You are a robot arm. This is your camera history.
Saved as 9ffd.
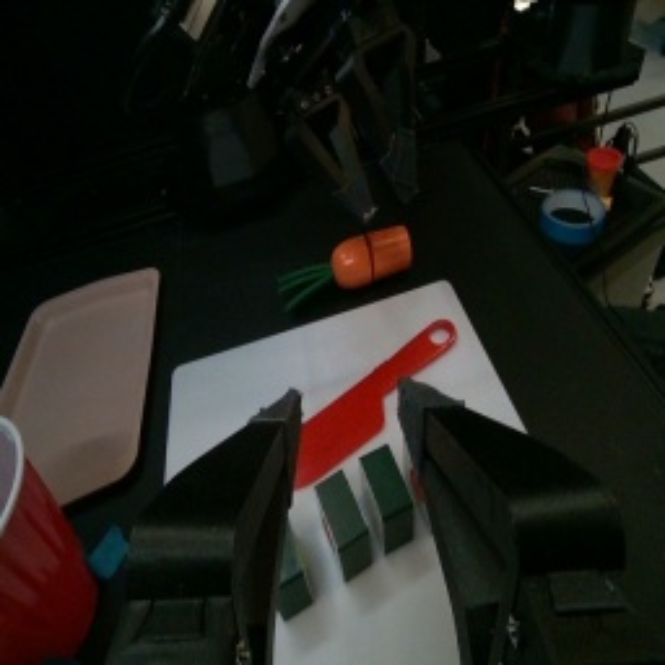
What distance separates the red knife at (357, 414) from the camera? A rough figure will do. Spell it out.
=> Thirty-one centimetres.
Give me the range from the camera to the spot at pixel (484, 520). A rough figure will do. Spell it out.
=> Eight centimetres.
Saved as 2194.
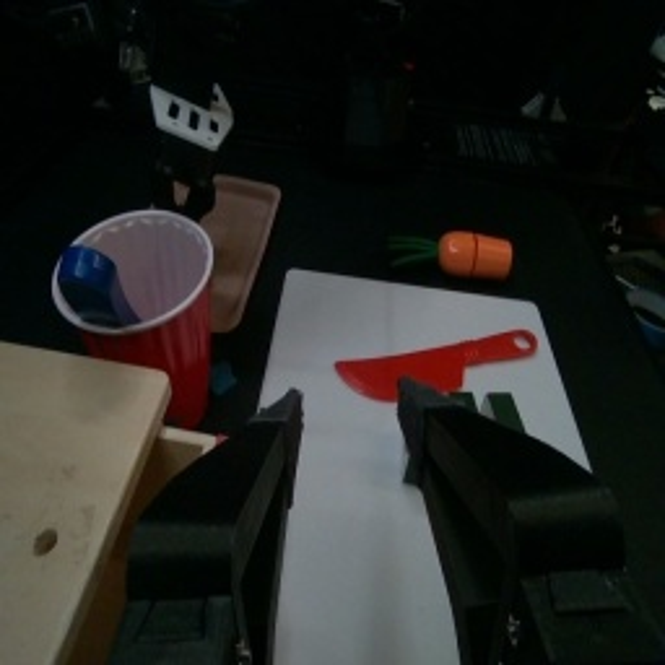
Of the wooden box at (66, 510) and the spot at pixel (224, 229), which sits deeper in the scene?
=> The spot at pixel (224, 229).
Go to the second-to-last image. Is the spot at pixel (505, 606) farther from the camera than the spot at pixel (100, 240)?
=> No.
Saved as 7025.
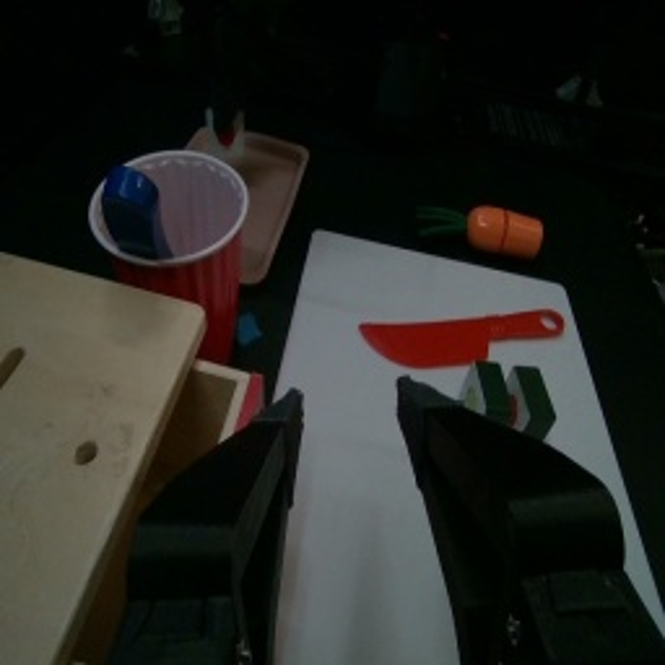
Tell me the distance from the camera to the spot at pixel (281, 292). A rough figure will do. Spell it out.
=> Thirty-seven centimetres.
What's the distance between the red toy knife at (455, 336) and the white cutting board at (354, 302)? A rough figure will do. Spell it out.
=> Nine centimetres.
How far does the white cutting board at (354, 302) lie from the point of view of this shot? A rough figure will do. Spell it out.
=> Thirty-seven centimetres.
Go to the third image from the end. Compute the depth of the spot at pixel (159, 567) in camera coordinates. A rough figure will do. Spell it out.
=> Seven centimetres.
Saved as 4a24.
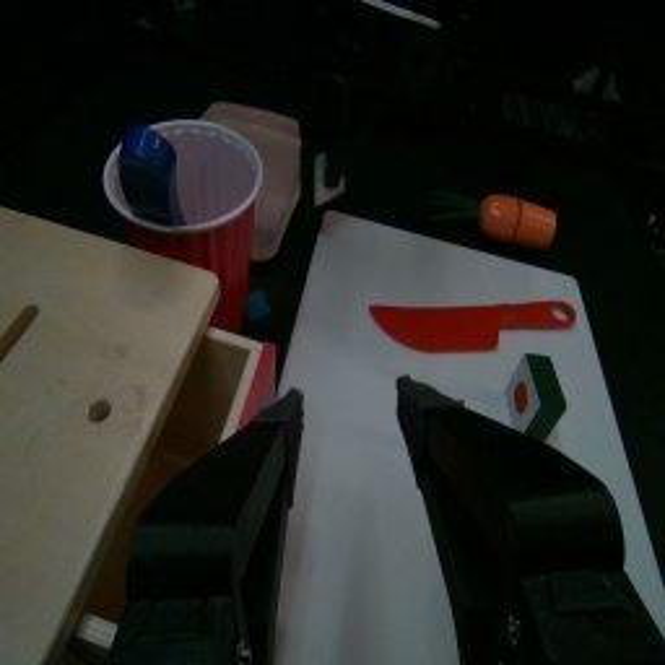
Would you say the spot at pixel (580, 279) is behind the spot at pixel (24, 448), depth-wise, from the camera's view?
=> Yes.
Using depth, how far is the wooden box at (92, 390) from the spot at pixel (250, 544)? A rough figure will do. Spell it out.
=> Twelve centimetres.
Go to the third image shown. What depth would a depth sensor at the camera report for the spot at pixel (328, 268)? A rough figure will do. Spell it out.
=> Thirty-nine centimetres.
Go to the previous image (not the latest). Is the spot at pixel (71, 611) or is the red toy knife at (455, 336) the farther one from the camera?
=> The red toy knife at (455, 336).
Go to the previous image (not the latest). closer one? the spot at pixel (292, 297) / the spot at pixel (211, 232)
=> The spot at pixel (211, 232).
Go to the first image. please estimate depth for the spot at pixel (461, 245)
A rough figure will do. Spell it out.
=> Forty-one centimetres.
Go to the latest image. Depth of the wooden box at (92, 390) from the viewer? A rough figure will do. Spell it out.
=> Sixteen centimetres.
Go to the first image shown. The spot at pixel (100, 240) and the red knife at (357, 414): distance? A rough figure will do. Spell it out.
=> Forty centimetres.
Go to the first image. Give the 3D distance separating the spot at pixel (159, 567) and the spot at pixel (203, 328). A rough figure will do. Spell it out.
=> Thirty-four centimetres.
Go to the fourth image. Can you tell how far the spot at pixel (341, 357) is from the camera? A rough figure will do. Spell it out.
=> Thirty-two centimetres.
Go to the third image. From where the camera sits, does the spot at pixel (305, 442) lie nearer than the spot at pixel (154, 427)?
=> No.
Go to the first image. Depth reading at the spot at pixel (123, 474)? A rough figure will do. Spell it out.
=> Thirty-one centimetres.
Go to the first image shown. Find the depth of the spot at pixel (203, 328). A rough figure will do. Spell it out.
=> Forty centimetres.
